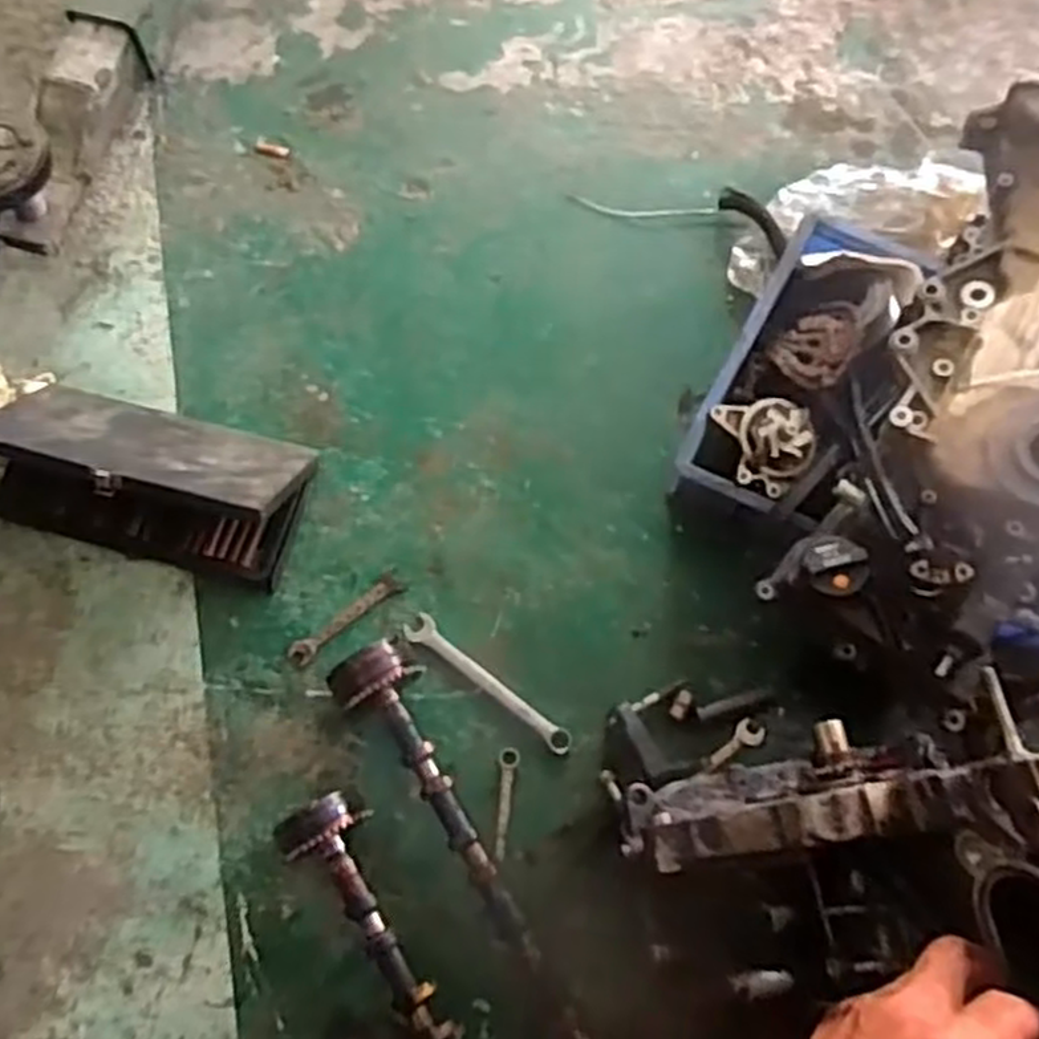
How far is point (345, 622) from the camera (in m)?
0.995
